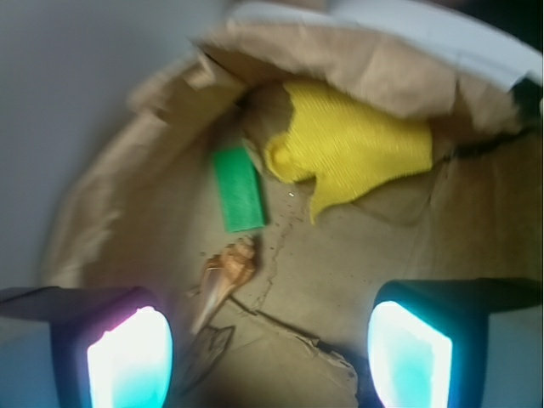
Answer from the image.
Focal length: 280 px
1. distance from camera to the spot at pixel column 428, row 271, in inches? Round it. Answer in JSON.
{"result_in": 8}
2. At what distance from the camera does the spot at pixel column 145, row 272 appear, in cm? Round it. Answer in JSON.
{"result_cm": 21}
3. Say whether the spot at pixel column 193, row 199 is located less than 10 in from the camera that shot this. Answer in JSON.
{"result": true}
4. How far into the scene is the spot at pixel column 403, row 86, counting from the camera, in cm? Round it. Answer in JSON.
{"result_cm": 11}
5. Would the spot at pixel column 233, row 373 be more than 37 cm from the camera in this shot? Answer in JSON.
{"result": false}
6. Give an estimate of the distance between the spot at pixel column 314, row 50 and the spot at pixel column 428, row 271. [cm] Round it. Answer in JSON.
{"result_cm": 17}
